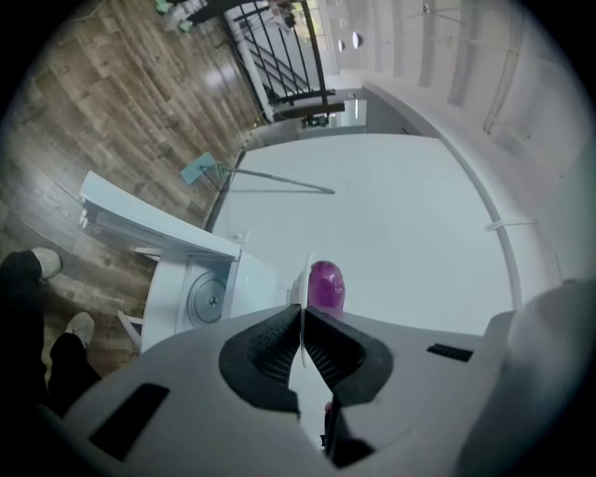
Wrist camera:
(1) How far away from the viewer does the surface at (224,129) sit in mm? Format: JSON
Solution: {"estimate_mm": 1055}
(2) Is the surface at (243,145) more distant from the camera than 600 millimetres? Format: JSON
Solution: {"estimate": true}
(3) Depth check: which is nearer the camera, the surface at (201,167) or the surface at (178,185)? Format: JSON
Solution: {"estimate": "surface at (178,185)"}
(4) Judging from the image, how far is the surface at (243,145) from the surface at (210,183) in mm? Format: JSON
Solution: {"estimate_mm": 711}
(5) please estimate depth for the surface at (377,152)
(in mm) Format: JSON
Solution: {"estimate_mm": 917}
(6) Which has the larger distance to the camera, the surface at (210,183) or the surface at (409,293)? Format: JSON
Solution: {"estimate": "surface at (210,183)"}
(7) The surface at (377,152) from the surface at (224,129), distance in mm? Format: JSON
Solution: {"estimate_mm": 1372}
